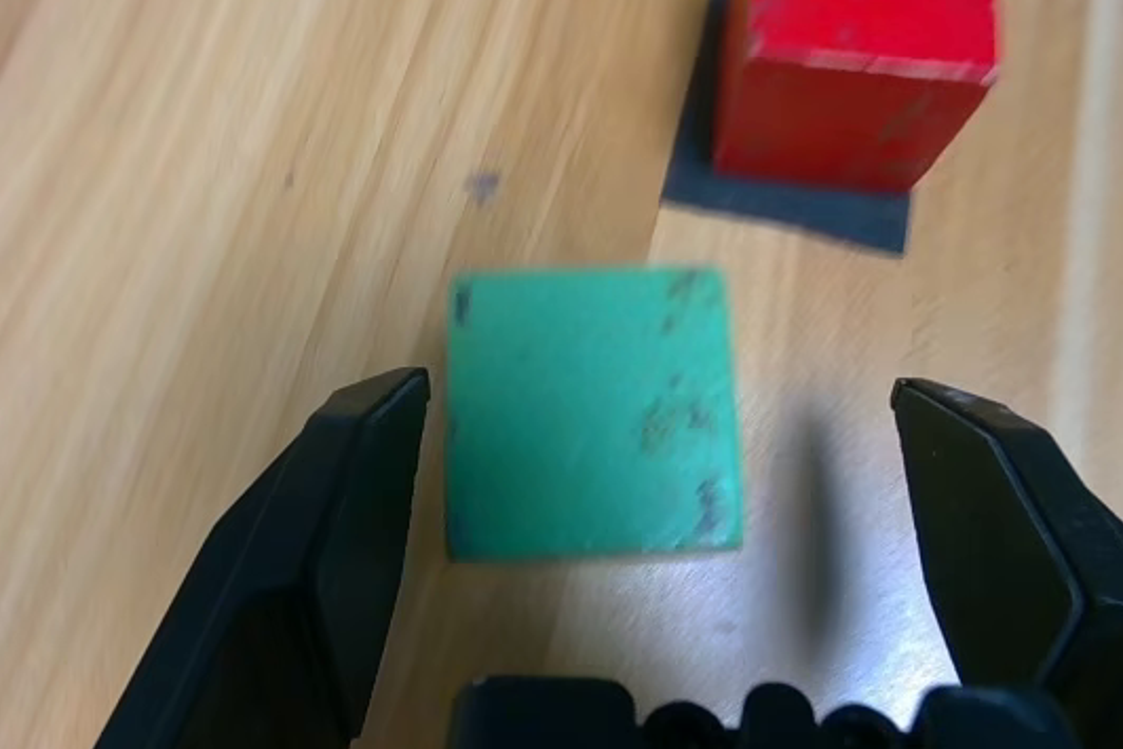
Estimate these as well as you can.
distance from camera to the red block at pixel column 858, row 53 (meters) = 0.128
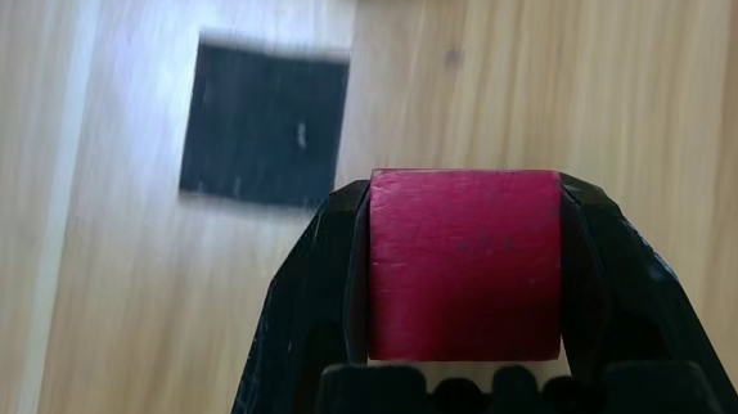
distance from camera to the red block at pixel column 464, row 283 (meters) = 0.105
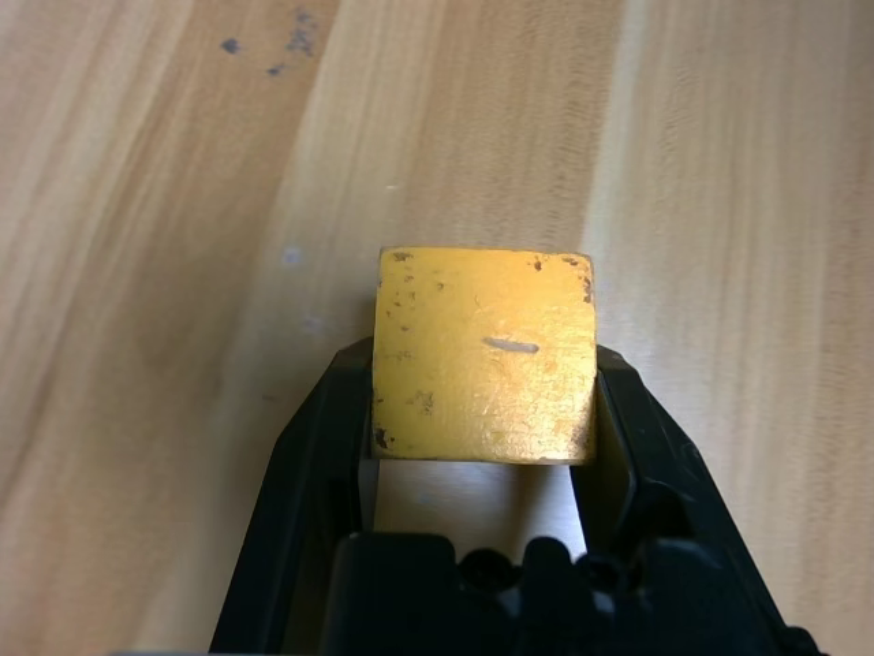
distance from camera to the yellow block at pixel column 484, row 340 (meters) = 0.096
